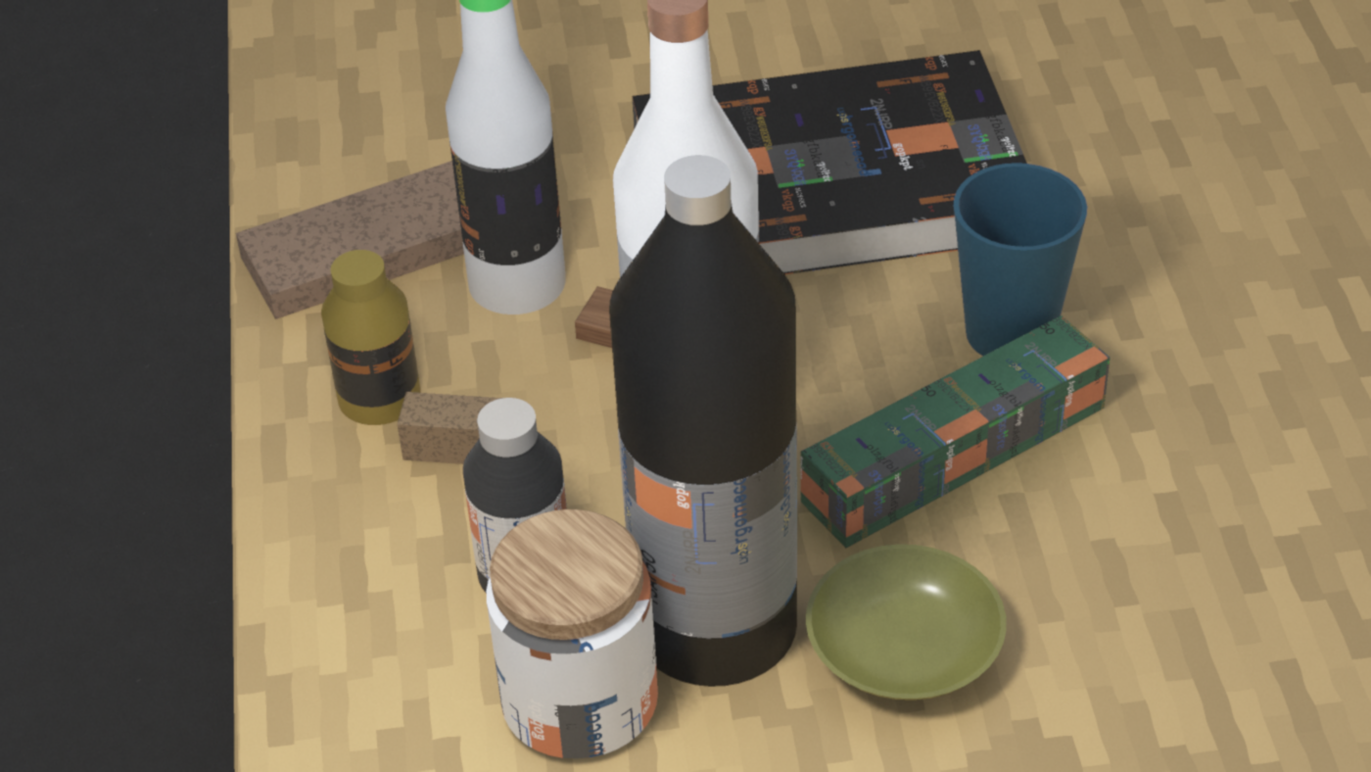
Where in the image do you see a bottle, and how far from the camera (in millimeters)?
(709, 432), 1176 millimeters

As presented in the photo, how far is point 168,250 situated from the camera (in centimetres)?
256.8

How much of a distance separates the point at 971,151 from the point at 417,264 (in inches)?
13.88

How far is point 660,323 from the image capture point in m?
1.146

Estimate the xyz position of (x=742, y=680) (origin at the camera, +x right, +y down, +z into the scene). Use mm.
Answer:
(30, 154, 1311)

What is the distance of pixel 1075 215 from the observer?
143.3 centimetres

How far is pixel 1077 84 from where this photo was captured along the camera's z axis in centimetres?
165.7

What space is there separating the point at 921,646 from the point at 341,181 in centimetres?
52.7

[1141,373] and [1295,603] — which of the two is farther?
[1141,373]

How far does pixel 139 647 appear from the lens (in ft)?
7.203

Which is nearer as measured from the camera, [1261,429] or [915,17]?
[1261,429]

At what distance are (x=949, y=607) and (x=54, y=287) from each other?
144.5 cm

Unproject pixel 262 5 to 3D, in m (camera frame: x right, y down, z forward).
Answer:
(-0.296, -0.266, 1.752)

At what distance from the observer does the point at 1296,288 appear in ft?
4.957

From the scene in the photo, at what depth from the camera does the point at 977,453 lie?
139.5 cm

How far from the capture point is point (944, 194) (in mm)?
1539

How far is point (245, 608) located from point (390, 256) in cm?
27.0

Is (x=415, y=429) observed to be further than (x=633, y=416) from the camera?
Yes
